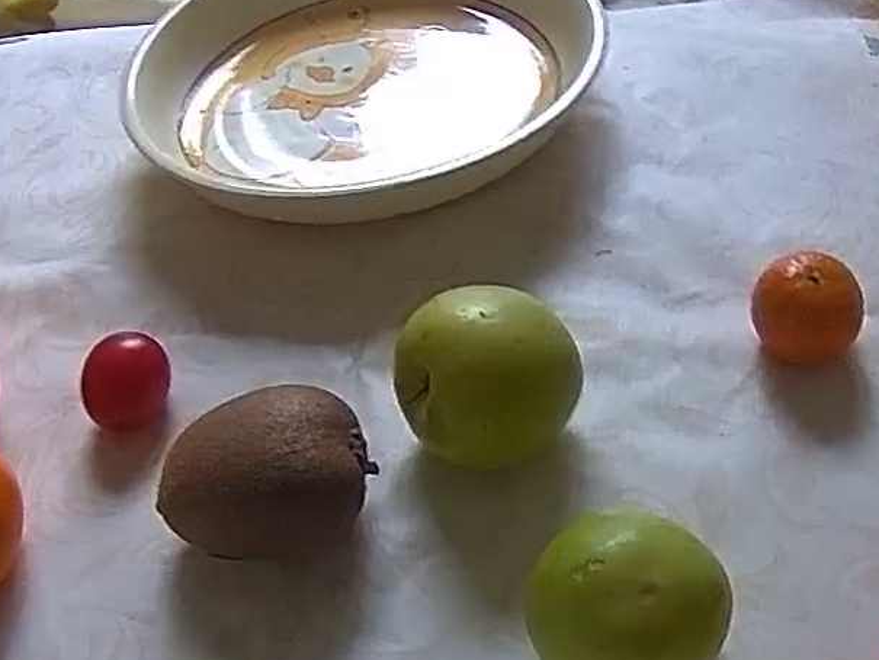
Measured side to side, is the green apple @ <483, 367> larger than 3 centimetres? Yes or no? yes
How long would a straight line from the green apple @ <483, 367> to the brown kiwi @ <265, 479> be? 6.7 centimetres
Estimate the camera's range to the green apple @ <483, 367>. 29.8 centimetres
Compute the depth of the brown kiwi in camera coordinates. 28.3 centimetres
